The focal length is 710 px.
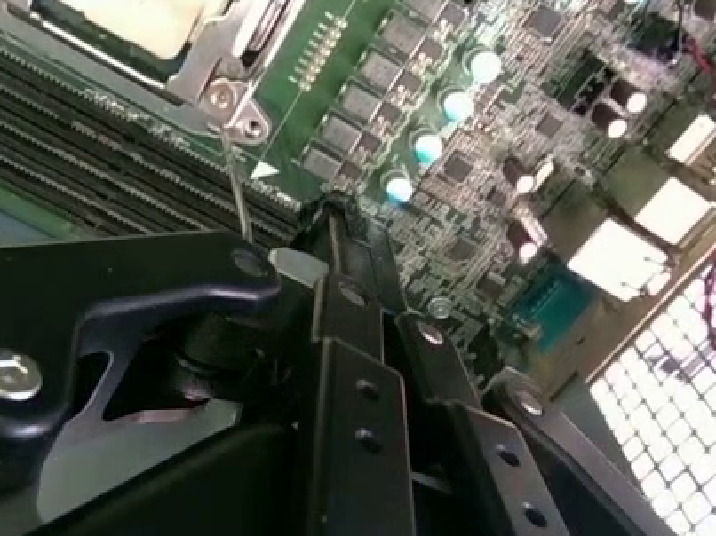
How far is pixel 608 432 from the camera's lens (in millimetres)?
194

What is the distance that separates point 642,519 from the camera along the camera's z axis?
0.103m

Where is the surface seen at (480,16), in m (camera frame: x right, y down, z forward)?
(0.033, -0.068, 0.196)

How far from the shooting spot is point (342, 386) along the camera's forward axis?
0.092 m

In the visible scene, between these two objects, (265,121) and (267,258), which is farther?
(265,121)

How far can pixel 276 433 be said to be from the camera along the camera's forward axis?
88mm

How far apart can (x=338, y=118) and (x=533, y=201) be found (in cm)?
6.7

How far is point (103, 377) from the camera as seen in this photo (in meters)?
0.095

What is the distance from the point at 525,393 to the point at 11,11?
0.164m

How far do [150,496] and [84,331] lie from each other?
0.080 ft

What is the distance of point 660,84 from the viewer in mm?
207

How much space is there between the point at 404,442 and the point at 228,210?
0.141 m

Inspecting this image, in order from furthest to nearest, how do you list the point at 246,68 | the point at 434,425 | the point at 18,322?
the point at 246,68
the point at 434,425
the point at 18,322

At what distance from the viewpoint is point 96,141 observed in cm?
20.3

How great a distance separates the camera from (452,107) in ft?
0.652

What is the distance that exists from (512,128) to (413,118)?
0.097 ft

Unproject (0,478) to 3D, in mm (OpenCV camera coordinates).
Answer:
(-37, 22, 69)

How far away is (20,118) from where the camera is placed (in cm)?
19.8

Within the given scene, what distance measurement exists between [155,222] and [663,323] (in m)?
0.150

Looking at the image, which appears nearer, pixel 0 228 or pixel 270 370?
pixel 270 370

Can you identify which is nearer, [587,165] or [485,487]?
[485,487]

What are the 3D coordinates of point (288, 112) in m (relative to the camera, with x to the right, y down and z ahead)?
(-0.020, -0.045, 0.205)

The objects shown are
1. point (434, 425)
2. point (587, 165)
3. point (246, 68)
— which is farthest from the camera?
point (587, 165)
